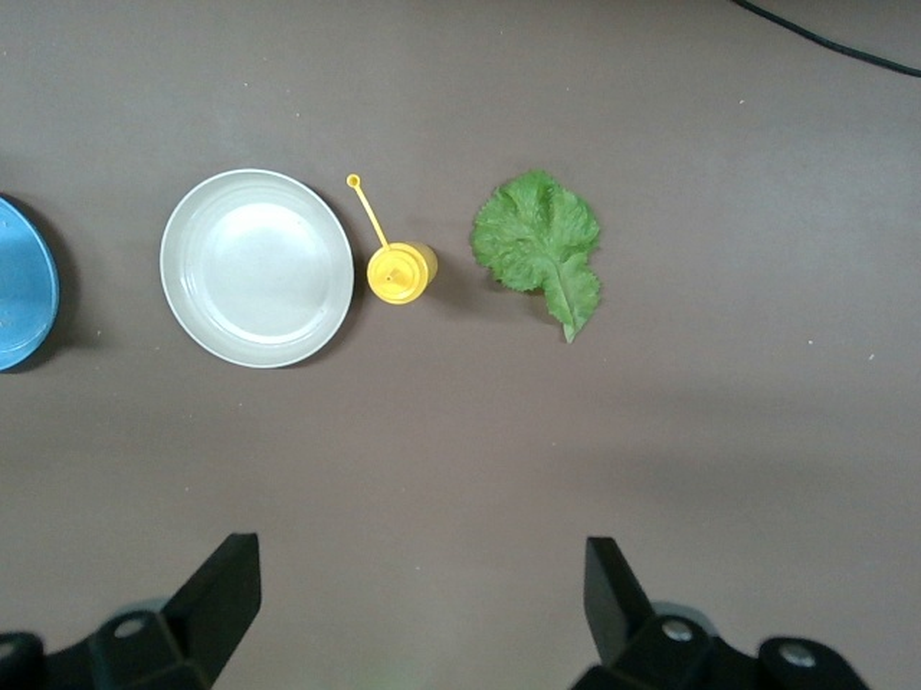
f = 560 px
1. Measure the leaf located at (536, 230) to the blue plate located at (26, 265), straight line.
Approximately 528 millimeters.
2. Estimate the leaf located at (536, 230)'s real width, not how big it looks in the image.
143 millimeters or so.
